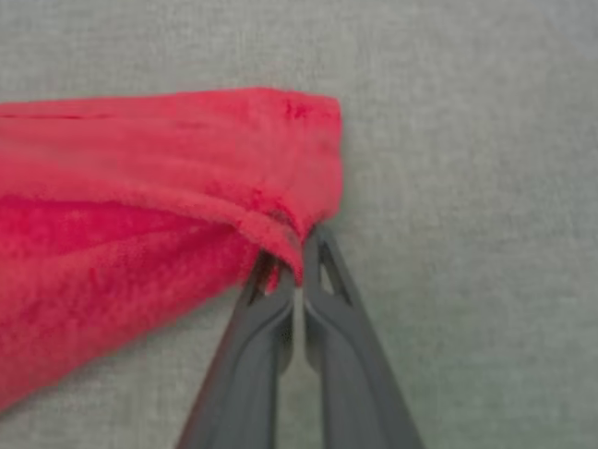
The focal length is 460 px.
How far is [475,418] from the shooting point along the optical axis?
12.5 cm

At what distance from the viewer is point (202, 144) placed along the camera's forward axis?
0.15m

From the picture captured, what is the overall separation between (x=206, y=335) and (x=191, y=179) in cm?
4.8

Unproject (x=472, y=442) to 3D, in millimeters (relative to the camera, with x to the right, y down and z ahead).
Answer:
(47, 59, 123)

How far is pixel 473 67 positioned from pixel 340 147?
0.06 meters

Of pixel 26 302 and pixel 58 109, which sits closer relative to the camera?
pixel 26 302

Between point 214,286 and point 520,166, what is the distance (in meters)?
0.11

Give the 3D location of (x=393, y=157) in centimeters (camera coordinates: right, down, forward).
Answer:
(3.2, -2.3, 15.1)

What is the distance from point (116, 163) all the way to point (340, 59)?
0.288 feet

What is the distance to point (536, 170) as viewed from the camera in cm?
14.8

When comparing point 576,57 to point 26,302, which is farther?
point 576,57

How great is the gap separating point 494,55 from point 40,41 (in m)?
0.18

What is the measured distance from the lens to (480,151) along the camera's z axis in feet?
0.49

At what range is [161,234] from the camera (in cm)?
13.6

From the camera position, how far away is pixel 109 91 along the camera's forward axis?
0.542 feet

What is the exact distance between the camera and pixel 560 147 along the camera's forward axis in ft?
0.49

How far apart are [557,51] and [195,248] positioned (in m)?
0.15

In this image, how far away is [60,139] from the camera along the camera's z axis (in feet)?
0.49

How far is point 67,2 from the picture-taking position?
18.5 centimetres

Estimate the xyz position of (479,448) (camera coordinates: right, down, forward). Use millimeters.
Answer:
(49, 60, 122)

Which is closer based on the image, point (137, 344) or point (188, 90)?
point (137, 344)
